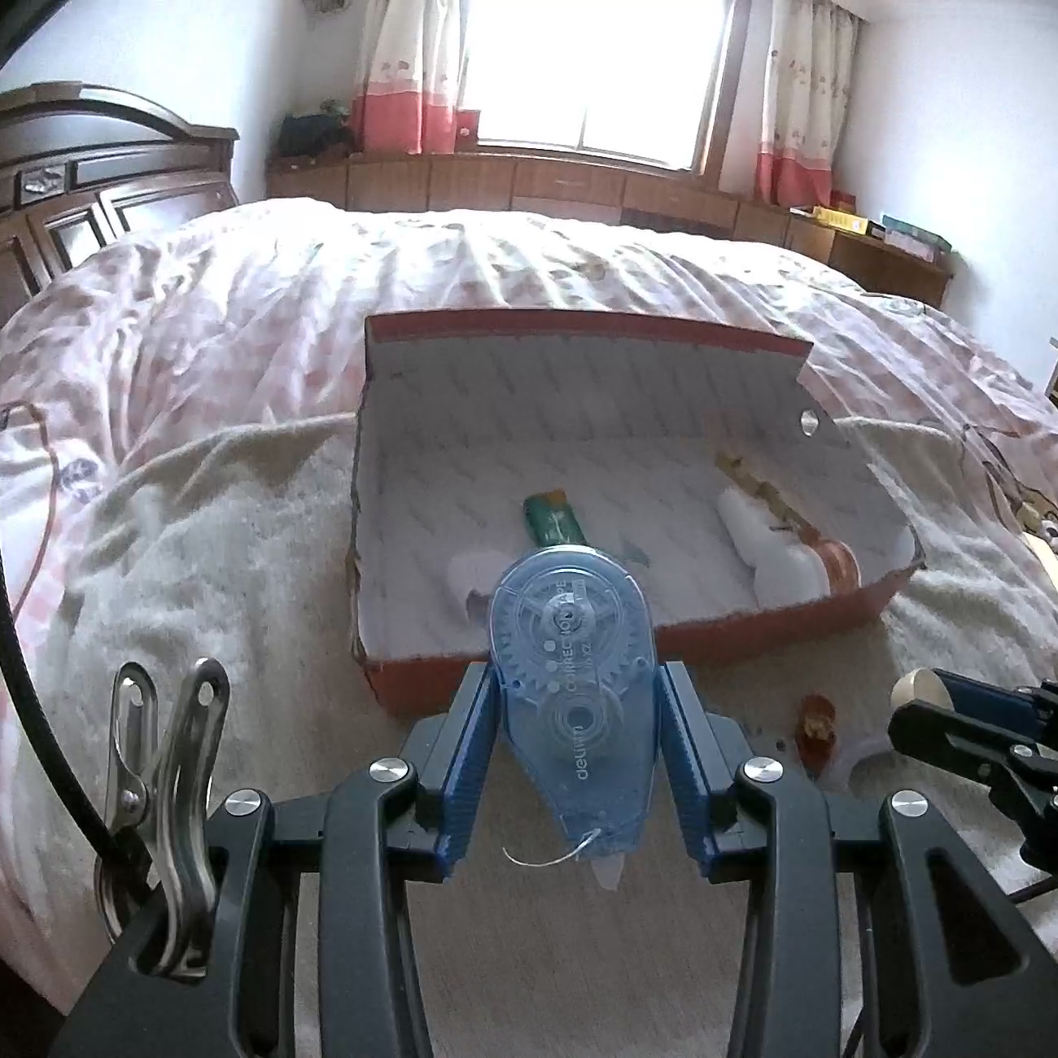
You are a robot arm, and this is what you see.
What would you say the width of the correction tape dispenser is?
Approximately 3.5 cm.

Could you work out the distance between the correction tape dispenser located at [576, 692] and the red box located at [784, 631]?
Approximately 14.3 cm.

